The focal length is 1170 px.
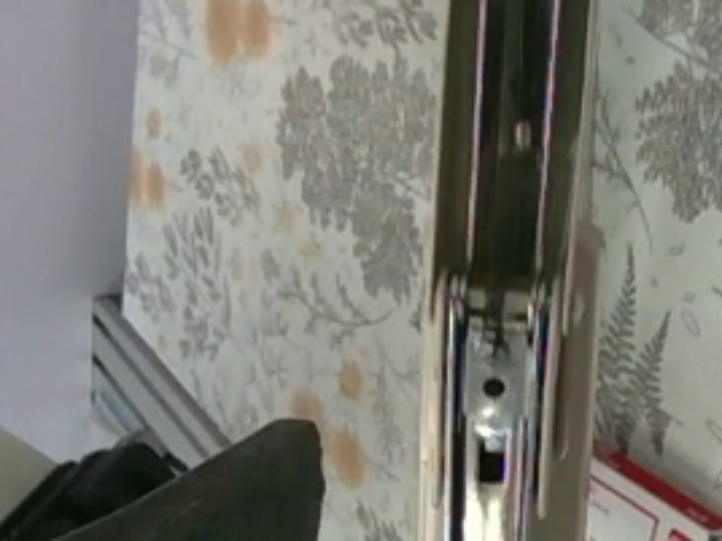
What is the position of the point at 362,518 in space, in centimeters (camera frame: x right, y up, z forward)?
(0.3, -11.6, 55.7)

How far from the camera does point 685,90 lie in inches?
13.86

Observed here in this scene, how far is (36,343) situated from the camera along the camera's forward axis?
0.86 meters

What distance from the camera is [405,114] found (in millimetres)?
495

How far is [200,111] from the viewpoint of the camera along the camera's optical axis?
26.64 inches

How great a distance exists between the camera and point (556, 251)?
191mm

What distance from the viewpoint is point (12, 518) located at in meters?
0.29

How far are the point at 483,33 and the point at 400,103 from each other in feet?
1.05

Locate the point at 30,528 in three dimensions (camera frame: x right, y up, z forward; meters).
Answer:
(-0.072, -0.059, 0.285)

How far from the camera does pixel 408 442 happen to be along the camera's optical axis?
1.691 ft

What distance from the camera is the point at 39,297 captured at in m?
0.84

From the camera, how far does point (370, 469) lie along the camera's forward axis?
21.51 inches

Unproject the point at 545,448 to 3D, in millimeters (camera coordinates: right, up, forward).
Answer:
(34, -32, 207)
